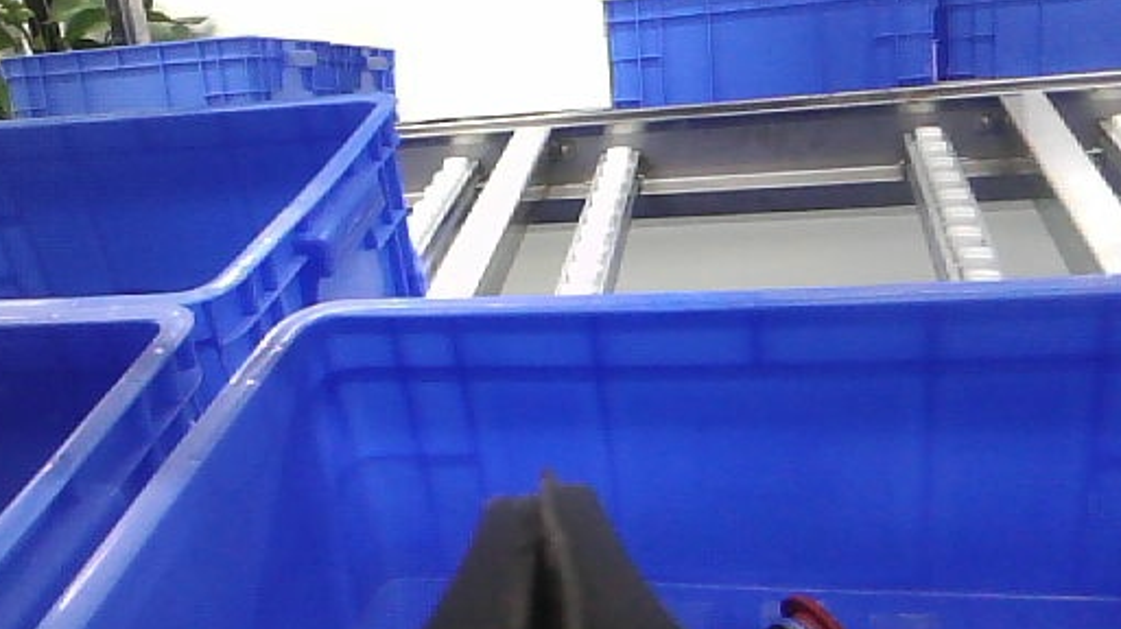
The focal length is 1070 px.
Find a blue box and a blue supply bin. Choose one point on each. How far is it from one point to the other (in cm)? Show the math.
Blue box: at (840, 31), depth ~ 142.1 cm
Blue supply bin: at (986, 466), depth ~ 46.7 cm
Offset in the image plane ~ 46.1 cm
Depth offset = 142.1 - 46.7 = 95.4 cm
Total distance = sqrt(offset in the image plane**2 + depth offset**2) = sqrt(46.1**2 + 95.4**2) = 106.0 cm
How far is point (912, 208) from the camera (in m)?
1.069
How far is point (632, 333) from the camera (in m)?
0.467
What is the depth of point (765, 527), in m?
0.503
